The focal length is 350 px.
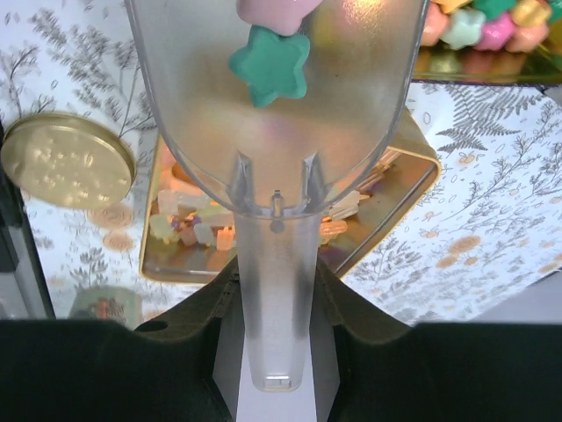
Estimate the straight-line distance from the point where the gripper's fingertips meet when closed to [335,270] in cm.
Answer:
19.9

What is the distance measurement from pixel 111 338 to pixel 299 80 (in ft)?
0.20

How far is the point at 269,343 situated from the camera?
0.12m

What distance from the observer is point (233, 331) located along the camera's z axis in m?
0.09

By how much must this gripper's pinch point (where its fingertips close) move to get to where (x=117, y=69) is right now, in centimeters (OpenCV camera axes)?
(-9.7, -10.6, 5.5)

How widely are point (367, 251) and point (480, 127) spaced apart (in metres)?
0.14

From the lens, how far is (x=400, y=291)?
51.5 centimetres

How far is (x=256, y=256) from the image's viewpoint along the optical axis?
10.0 cm

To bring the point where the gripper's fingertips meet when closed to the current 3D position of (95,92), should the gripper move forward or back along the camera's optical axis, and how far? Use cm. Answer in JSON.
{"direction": "forward", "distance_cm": 6.4}

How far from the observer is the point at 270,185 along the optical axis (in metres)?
0.09

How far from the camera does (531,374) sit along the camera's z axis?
0.03m

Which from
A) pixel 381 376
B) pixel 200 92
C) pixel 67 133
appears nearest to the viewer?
pixel 381 376

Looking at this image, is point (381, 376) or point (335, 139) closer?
point (381, 376)

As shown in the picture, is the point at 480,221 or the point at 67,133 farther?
the point at 480,221

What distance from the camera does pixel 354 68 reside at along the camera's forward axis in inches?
2.92

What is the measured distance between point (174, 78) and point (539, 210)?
456mm

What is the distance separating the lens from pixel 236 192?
0.09 m

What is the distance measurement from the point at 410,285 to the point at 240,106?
0.49m

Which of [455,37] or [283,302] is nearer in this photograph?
[283,302]

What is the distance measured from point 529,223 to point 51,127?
0.49 metres

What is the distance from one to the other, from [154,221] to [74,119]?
0.315ft

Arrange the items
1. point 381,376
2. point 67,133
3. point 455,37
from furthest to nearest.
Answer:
point 67,133 → point 455,37 → point 381,376

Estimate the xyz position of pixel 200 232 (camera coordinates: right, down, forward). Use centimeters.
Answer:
(-7.2, 1.6, 30.7)

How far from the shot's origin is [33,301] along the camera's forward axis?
15.46 inches

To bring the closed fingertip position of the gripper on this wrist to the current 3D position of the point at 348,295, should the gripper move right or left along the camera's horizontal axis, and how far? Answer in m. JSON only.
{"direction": "right", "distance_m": 0.020}

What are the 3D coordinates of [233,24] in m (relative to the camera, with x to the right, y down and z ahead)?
(-0.009, -0.037, 0.067)

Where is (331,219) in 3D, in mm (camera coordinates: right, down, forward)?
(47, 4, 325)
